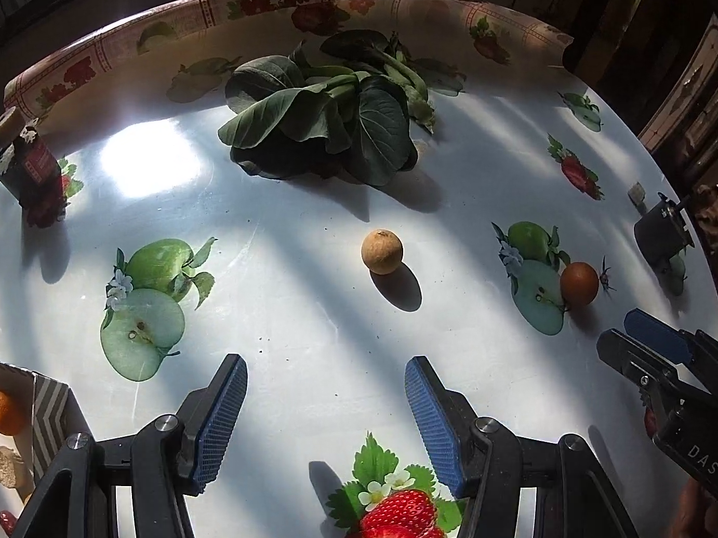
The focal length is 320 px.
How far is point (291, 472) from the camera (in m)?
0.142
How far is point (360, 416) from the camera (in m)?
0.155
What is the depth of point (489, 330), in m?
0.177
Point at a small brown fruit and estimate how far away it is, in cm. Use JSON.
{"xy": [382, 252], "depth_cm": 17.0}
